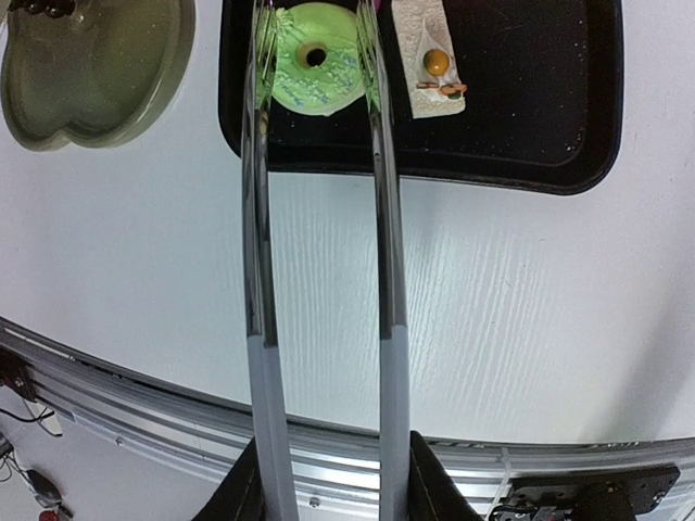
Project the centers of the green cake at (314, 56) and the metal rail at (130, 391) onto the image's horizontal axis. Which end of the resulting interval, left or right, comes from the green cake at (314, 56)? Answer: right
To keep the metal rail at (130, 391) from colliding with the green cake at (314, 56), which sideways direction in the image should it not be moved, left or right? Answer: right
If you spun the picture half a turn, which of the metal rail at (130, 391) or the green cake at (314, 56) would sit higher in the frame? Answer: the metal rail
